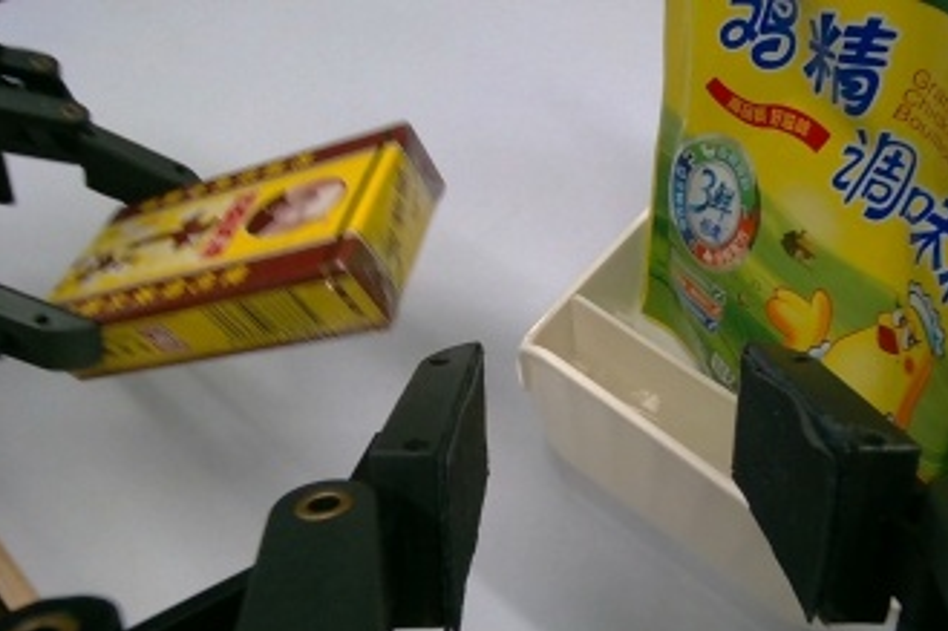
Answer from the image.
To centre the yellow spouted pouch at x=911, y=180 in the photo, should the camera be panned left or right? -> Right.
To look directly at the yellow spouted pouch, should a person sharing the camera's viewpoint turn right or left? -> Right.
